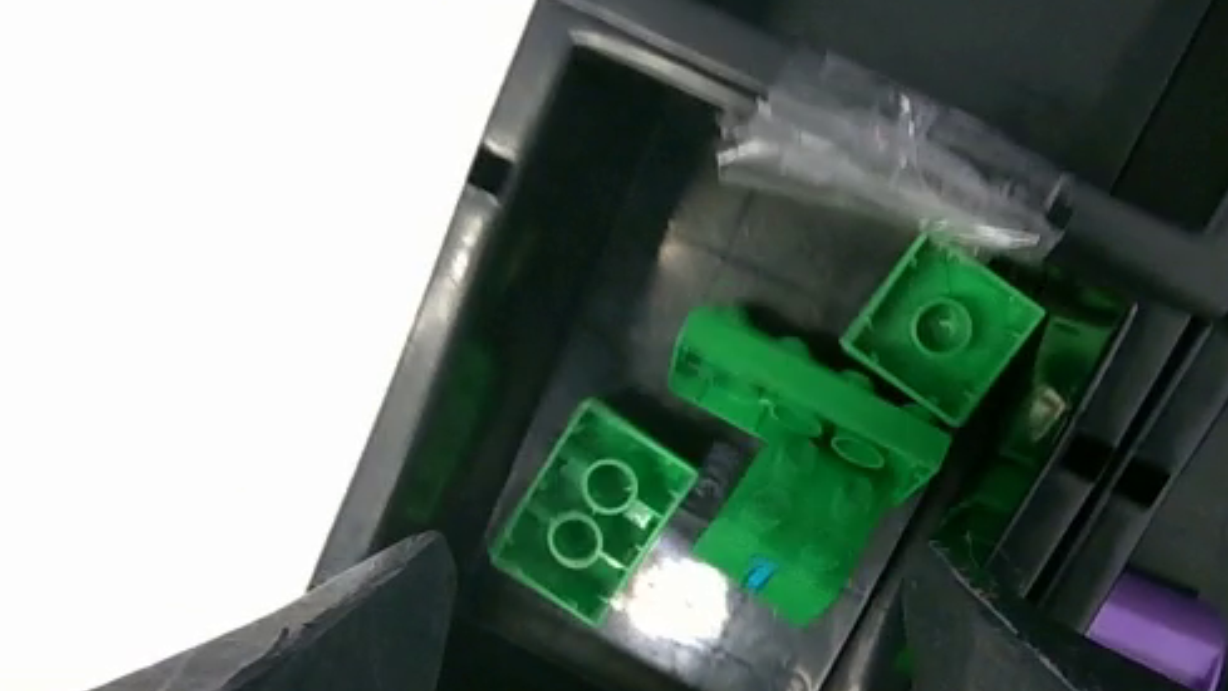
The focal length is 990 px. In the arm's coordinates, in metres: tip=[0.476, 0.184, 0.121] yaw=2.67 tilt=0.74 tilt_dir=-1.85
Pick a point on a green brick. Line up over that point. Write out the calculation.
Green brick: pixel (606, 491)
Where the gripper would land: (746, 473)
Error right in the picture ≈ -0.033 m
Error up in the picture ≈ -0.006 m
Picture right, in the arm's axes = (cos(yaw), sin(yaw)) = (cos(2.67), sin(2.67)) = (-0.891, 0.454)
Picture up, in the arm's axes = (-sin(yaw), cos(yaw)) = (-0.454, -0.891)
Move = error right × picture right + error up × picture up = -0.033 × (-0.891, 0.454) + (-0.006) × (-0.454, -0.891) = (0.032, -0.010) m
Target = tip + move = (0.476, 0.184) + (0.032, -0.010) = (0.508, 0.174) m
Distance to move = √(0.032² + (-0.010)²) = 0.034 m
Lined up before moving (within 0.02 m)? 0.034 ≥ 0.02, so no
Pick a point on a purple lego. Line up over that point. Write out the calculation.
Purple lego: pixel (1153, 624)
Where the gripper would land: (746, 473)
Error right in the picture ≈ 0.092 m
Error up in the picture ≈ -0.033 m
Picture right, in the arm's axes = (cos(yaw), sin(yaw)) = (cos(2.67), sin(2.67)) = (-0.891, 0.454)
Picture up, in the arm's axes = (-sin(yaw), cos(yaw)) = (-0.454, -0.891)
Move = error right × picture right + error up × picture up = 0.092 × (-0.891, 0.454) + (-0.033) × (-0.454, -0.891) = (-0.067, 0.071) m
Target = tip + move = (0.476, 0.184) + (-0.067, 0.071) = (0.409, 0.255) m
Distance to move = √((-0.067)² + 0.071²) = 0.098 m
Lined up before moving (within 0.02 m)? 0.098 ≥ 0.02, so no
